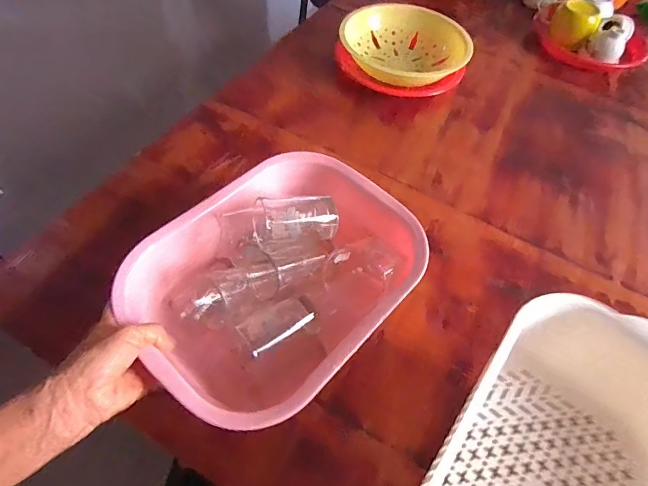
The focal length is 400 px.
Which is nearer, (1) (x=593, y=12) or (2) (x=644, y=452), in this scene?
(2) (x=644, y=452)

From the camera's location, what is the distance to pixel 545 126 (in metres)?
0.73

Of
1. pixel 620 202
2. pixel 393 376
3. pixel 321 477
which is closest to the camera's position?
pixel 321 477

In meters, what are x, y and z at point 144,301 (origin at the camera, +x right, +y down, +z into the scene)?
(-0.193, 0.062, 0.434)

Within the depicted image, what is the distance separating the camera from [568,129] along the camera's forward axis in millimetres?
728

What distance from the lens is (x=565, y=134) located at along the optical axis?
2.365ft

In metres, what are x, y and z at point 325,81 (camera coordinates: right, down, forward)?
(0.003, -0.322, 0.785)

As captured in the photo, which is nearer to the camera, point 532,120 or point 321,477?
point 321,477

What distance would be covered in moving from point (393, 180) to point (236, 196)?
278 millimetres

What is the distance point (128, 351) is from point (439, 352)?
338mm

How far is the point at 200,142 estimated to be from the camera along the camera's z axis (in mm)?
672

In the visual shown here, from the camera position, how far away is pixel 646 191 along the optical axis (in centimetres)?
65.1

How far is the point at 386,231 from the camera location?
0.53m

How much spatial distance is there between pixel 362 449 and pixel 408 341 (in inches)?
5.21

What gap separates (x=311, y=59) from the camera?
0.83 metres

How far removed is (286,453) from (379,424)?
0.10 metres

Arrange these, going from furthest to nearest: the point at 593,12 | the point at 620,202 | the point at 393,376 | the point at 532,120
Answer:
the point at 593,12 → the point at 532,120 → the point at 620,202 → the point at 393,376

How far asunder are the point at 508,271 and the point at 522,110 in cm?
37.8

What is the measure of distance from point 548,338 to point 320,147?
44.9cm

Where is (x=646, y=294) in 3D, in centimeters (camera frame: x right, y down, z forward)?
(45.8, 7.3, 55.3)

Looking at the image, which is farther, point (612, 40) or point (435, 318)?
point (612, 40)

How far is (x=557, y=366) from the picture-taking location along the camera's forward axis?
41.3cm

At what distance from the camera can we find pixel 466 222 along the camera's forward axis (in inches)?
24.17
